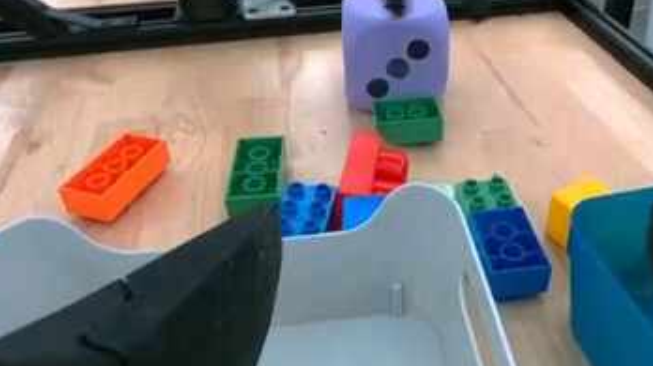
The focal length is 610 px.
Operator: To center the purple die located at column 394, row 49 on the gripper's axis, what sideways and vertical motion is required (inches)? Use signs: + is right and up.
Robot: [-0.7, -2.0]
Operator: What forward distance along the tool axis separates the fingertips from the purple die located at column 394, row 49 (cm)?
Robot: 33.9
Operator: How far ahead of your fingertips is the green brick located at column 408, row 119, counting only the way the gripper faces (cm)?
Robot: 31.8
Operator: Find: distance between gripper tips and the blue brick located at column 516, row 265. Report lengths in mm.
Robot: 218
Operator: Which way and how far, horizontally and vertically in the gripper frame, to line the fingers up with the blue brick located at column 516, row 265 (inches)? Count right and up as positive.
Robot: [1.9, -4.9]
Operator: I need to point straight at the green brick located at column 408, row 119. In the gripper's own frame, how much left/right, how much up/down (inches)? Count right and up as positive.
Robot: [-0.3, -3.9]
